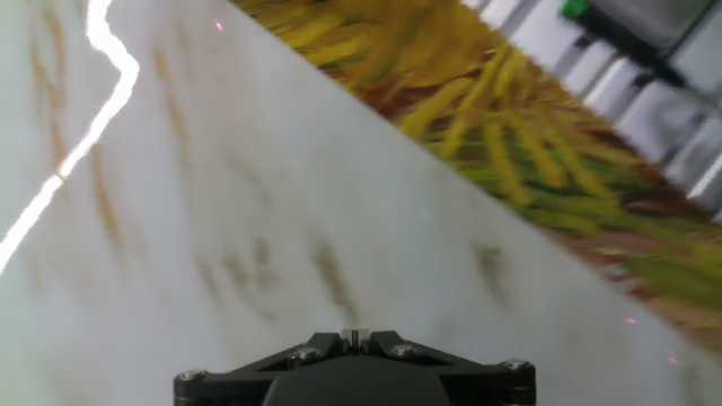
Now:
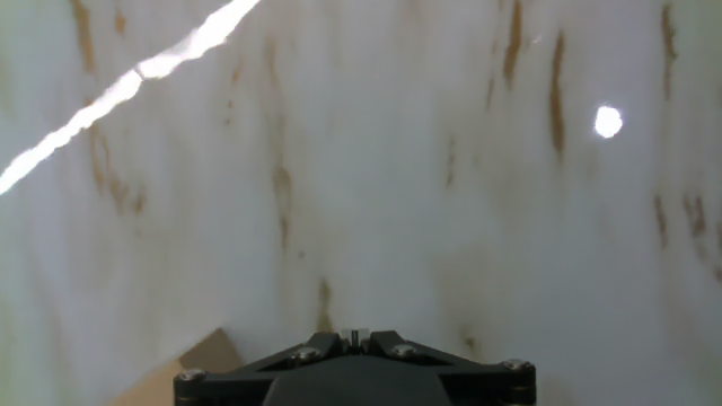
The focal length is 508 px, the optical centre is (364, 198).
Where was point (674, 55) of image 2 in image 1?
[184, 141]
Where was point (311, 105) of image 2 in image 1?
out of view
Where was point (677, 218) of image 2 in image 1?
[219, 275]
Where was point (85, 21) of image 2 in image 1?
out of view
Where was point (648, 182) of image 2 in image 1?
[189, 251]
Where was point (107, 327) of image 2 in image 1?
out of view
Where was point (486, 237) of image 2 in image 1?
[72, 330]
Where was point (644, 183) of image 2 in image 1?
[186, 253]
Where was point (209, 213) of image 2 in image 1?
out of view
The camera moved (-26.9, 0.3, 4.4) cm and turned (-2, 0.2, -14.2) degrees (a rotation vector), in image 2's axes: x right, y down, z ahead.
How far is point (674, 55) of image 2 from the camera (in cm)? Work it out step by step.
Match in image 1: (184, 141)
Lens distortion: small
Corrected for the turn = (184, 141) rotated by (2, -0.2, 14.2) degrees = (203, 80)
Shift in x = 203 - 674 = -471 px
Pixels from centre = 203 - 364 = -161 px
Depth = (focal length * move right - pixels from centre * move ahead) / shift = (508 * (-26.9) - (-161) * 4.4) / (-471) = (-13665.2 - (-708.4)) / (-471) = -12956.8 / (-471) = 27.5 cm
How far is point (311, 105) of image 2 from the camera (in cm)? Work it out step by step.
Match in image 1: out of view, so can't triangulate
Depth: about 29.1 cm
